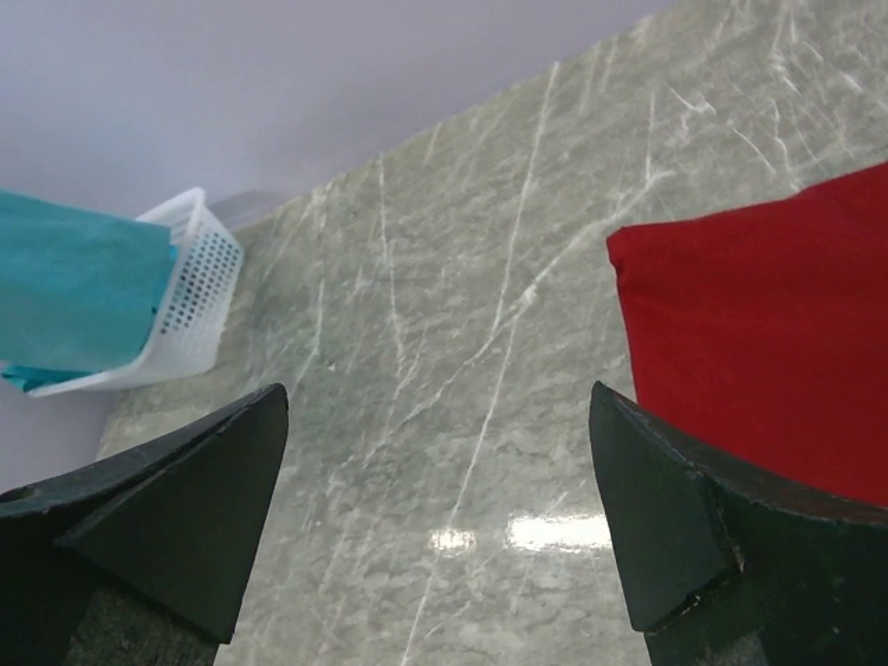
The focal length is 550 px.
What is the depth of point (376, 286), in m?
0.588
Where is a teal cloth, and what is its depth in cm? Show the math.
Position in the image: (85, 276)
Edges: (55, 370), (90, 213)
Size in the image = sqrt((90 - 55)^2 + (370 - 213)^2) = 161 px
Real size: about 17.9 cm
Depth = focal length * real size / size in the image = 550 * 17.9 / 161 = 61.1 cm
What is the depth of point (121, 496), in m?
0.077
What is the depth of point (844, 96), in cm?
37.8
